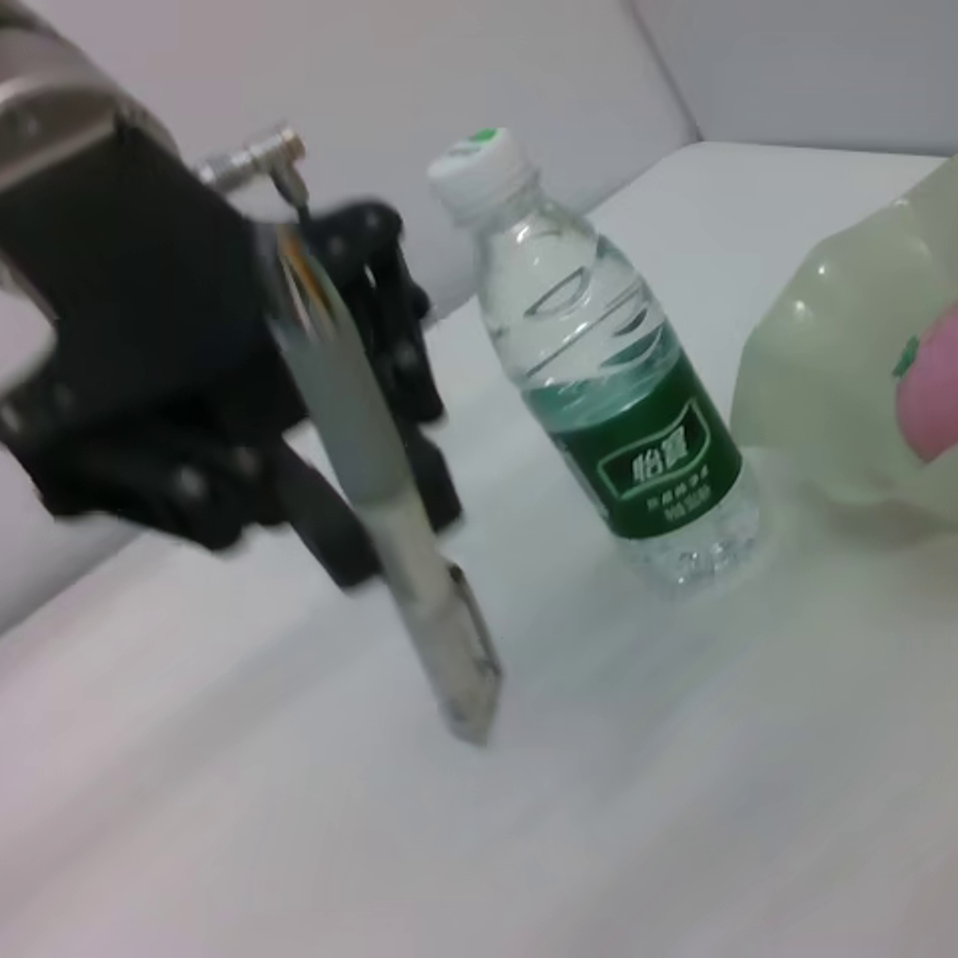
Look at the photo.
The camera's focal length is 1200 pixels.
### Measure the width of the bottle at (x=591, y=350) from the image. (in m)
The bottle at (x=591, y=350): about 0.057 m.

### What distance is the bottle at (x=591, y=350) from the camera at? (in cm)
40.5 cm from the camera.

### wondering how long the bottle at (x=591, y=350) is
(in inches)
It comes to about 7.0 in.

